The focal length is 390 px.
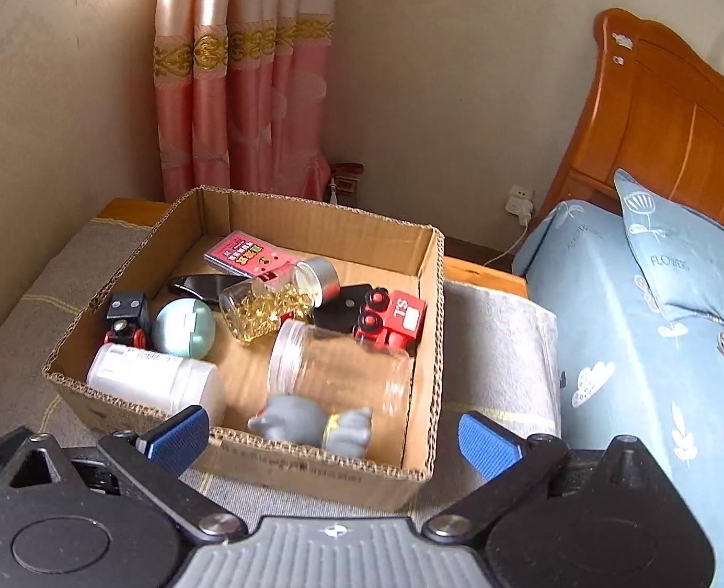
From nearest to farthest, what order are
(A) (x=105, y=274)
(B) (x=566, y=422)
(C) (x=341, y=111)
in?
1. (A) (x=105, y=274)
2. (B) (x=566, y=422)
3. (C) (x=341, y=111)

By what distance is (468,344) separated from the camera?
369 millimetres

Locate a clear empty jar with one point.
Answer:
(344, 366)

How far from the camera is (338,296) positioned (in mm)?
351

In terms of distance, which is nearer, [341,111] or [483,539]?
[483,539]

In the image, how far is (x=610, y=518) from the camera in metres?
0.05

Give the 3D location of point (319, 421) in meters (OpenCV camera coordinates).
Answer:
(-0.026, 0.077, 0.227)

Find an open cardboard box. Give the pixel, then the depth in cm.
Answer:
[297,465], 19.5 cm

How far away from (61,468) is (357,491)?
182 millimetres

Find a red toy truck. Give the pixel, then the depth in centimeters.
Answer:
[393,319], 31.1 centimeters

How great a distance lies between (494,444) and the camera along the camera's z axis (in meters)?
0.10

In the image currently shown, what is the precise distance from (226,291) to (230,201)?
0.12m

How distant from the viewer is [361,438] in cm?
21.8

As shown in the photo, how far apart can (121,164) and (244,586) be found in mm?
609

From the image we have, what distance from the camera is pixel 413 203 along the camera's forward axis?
4.259 ft

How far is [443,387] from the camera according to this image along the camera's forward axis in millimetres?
329

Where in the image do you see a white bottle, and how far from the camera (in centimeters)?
(156, 376), 20.4 centimeters

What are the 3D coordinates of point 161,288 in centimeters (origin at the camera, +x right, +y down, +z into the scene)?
(-18.7, -0.8, 33.0)

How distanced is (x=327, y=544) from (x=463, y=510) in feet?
0.08

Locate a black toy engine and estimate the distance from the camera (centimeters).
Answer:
(127, 316), 24.0 centimeters

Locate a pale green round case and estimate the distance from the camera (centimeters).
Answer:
(184, 326), 27.3 centimeters

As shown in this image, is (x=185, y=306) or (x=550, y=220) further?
(x=550, y=220)

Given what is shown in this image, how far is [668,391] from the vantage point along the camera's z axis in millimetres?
519
